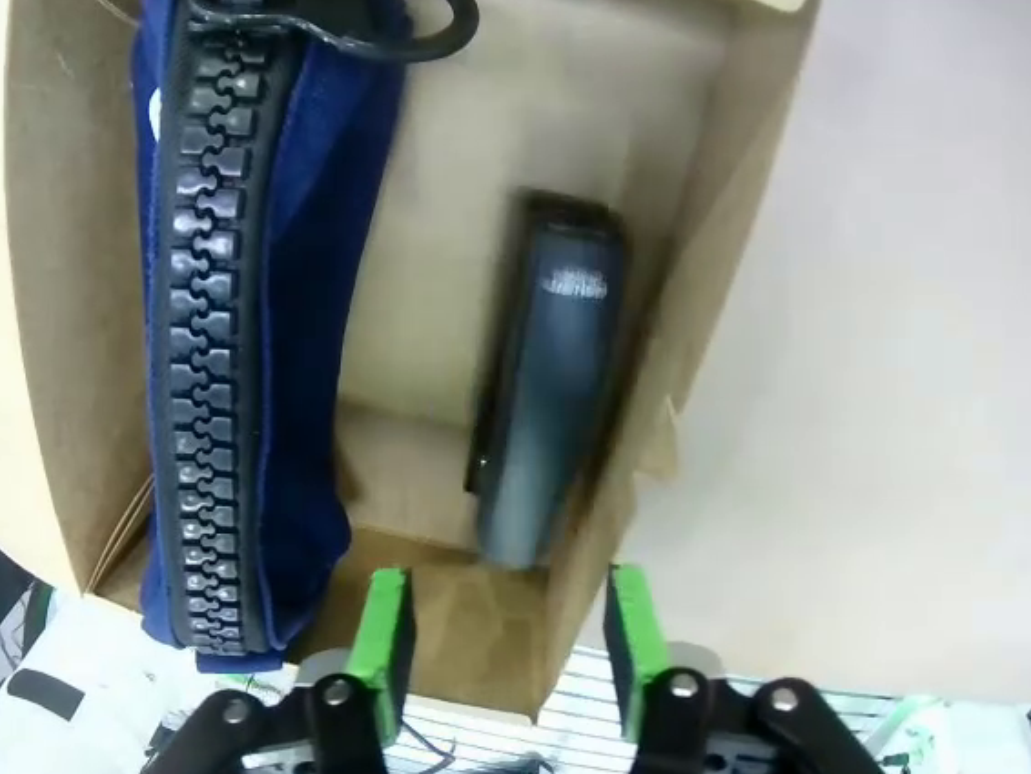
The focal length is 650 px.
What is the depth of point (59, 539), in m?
0.197
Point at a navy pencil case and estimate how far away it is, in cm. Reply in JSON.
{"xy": [241, 337], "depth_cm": 12.6}
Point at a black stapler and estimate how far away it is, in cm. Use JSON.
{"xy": [552, 408], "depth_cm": 19.6}
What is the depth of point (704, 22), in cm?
16.4
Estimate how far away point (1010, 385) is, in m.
0.210
